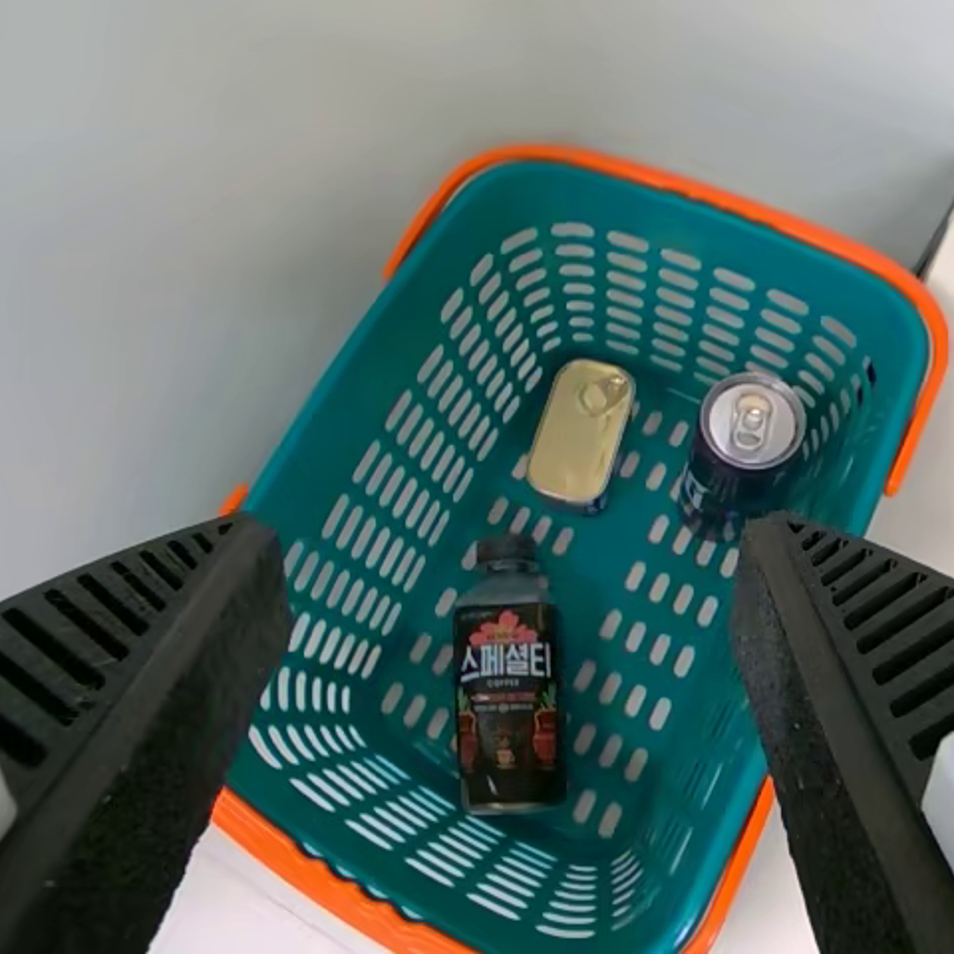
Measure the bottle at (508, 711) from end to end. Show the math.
Real span ≈ 16.2 cm
Endpoints: (500, 535), (513, 811)
Span in the image = √((513 − 500)² + (811 − 535)²) = 276 px
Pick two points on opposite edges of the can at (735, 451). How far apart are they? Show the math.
Real span ≈ 4.9 cm
Endpoints: (692, 440), (784, 465)
Span in the image = √((784 − 692)² + (465 − 440)²) = 95 px
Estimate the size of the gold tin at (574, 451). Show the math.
Real span ≈ 10.6 cm
Endpoints: (559, 504), (602, 361)
Span in the image = √((602 − 559)² + (504 − 361)²) = 149 px
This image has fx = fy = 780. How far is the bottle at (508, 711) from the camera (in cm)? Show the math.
Distance = focal length × real span ÷ span in the image = 780 × 16.2 ÷ 276 = 45.8 cm
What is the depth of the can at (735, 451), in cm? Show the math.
Distance = focal length × real span ÷ span in the image = 780 × 4.9 ÷ 95 = 40.2 cm
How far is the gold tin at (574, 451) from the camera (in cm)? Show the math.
Distance = focal length × real span ÷ span in the image = 780 × 10.6 ÷ 149 = 55.5 cm
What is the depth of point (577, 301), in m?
0.54
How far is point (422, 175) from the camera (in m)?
0.53
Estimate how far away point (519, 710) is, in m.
0.45
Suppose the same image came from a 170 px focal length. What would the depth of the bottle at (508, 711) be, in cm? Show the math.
Distance = focal length × real span ÷ span in the image = 170 × 16.2 ÷ 276 = 10.0 cm
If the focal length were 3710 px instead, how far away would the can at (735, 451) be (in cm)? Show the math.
Distance = focal length × real span ÷ span in the image = 3710 × 4.9 ÷ 95 = 191.4 cm
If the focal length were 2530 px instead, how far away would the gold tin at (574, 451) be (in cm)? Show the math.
Distance = focal length × real span ÷ span in the image = 2530 × 10.6 ÷ 149 = 180.0 cm
